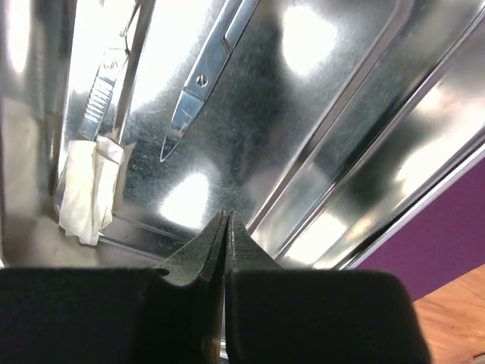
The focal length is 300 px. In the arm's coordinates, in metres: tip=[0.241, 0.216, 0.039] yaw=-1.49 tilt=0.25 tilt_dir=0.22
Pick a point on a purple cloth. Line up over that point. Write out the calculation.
Purple cloth: at (440, 246)
Spot straight below the gripper: (230, 192)
Error right in the picture ~ 0.134 m
Error up in the picture ~ -0.039 m
Picture right, in the arm's axes = (cos(yaw), sin(yaw)) = (cos(-1.49), sin(-1.49)) = (0.081, -0.997)
Picture up, in the arm's axes = (-sin(yaw), cos(yaw)) = (0.997, 0.081)
Move = error right * picture right + error up * picture up = 0.134 * (0.081, -0.997) + (-0.039) * (0.997, 0.081) = (-0.028, -0.137) m
Target = tip + move = (0.241, 0.216) + (-0.028, -0.137) = (0.213, 0.079) m
Distance to move = sqrt((-0.028)**2 + (-0.137)**2) = 0.140 m
Lined up before moving (within 0.02 m)? 0.140 >= 0.02, so no
